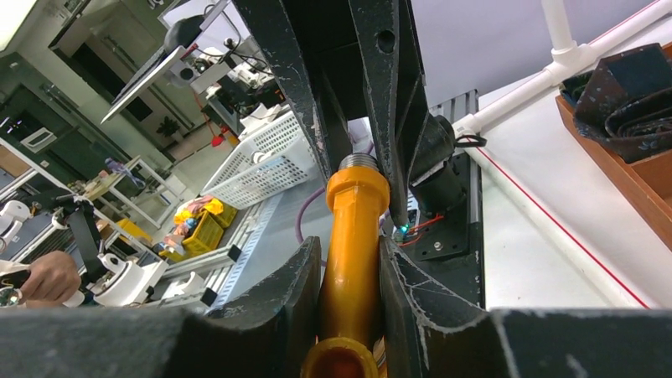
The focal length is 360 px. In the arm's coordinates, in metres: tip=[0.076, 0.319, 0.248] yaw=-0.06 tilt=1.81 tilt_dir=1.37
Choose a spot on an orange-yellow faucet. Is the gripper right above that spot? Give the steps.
Orange-yellow faucet: pixel (338, 370)
Going straight down, the gripper lands: below the image
Gap right in the image: about 0.001 m
Gap up in the image: about -0.058 m (as if seen from straight overhead; perspective puts the point's pixel above the landing spot)
Image right, in the arm's axes = (cos(yaw), sin(yaw)) = (cos(-0.06), sin(-0.06)) = (0.998, -0.060)
Image up, in the arm's axes = (-sin(yaw), cos(yaw)) = (0.060, 0.998)
Move = gap right * image right + gap up * image up = 0.001 * (0.998, -0.060) + (-0.058) * (0.060, 0.998) = (-0.002, -0.058) m
Target = tip + move = (0.076, 0.319) + (-0.002, -0.058) = (0.074, 0.261) m
Distance to move = sqrt((-0.002)^2 + (-0.058)^2) = 0.058 m
Lined up (within 0.02 m)? 0.058 >= 0.02, so no
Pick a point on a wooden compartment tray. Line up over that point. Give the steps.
Wooden compartment tray: pixel (662, 182)
Going straight down, the gripper lands: below the image
Gap right in the image: about 0.206 m
Gap up in the image: about 0.172 m
Image right, in the arm's axes = (cos(yaw), sin(yaw)) = (cos(-0.06), sin(-0.06)) = (0.998, -0.060)
Image up, in the arm's axes = (-sin(yaw), cos(yaw)) = (0.060, 0.998)
Move = gap right * image right + gap up * image up = 0.206 * (0.998, -0.060) + 0.172 * (0.060, 0.998) = (0.216, 0.159) m
Target = tip + move = (0.076, 0.319) + (0.216, 0.159) = (0.292, 0.478) m
Distance to move = sqrt(0.216^2 + 0.159^2) = 0.268 m
Lined up before moving (within 0.02 m)? 0.268 >= 0.02, so no
